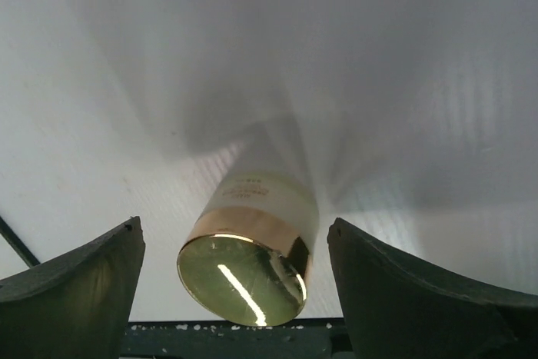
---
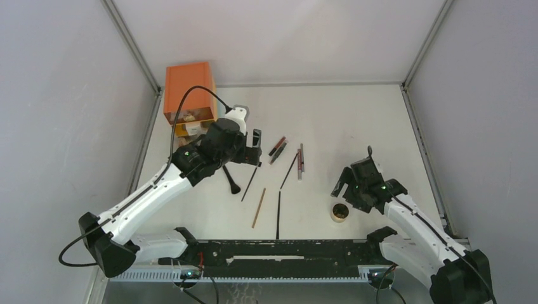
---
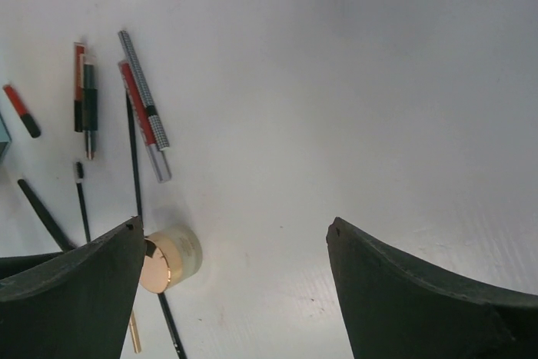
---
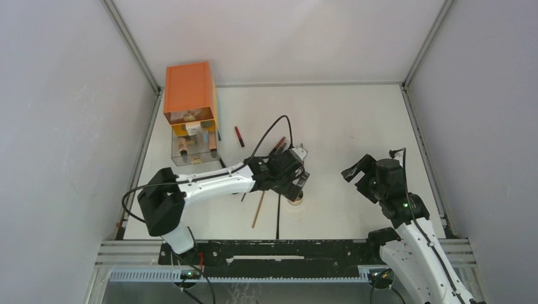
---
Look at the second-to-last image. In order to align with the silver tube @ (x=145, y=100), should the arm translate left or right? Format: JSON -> {"value": "left"}
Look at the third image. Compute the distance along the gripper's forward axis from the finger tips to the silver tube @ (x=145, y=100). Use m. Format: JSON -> {"value_m": 0.193}
